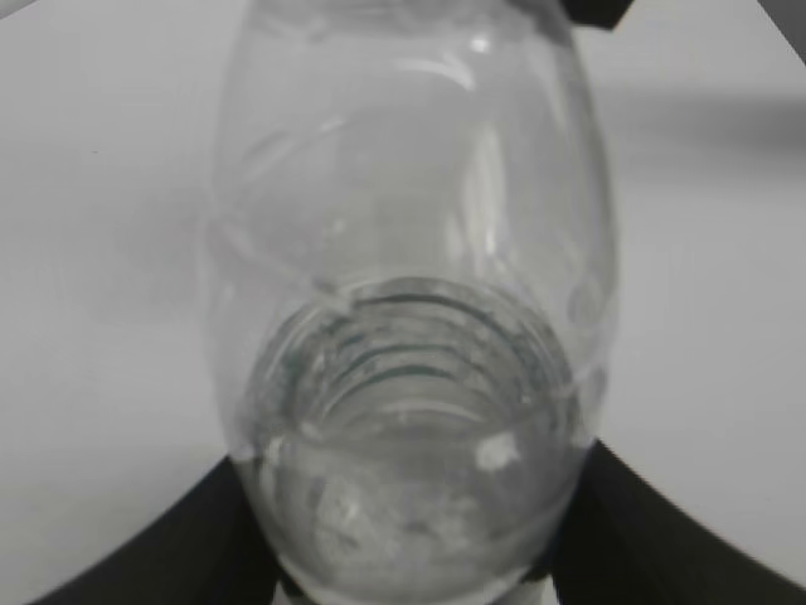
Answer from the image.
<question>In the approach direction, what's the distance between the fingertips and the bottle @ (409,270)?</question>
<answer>0.139 m</answer>
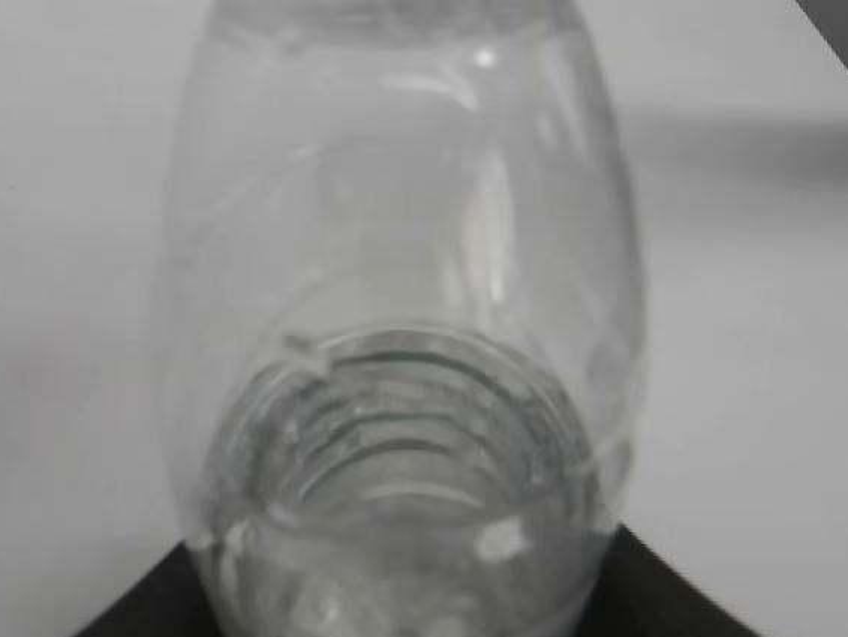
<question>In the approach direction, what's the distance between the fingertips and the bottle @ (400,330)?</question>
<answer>0.132 m</answer>
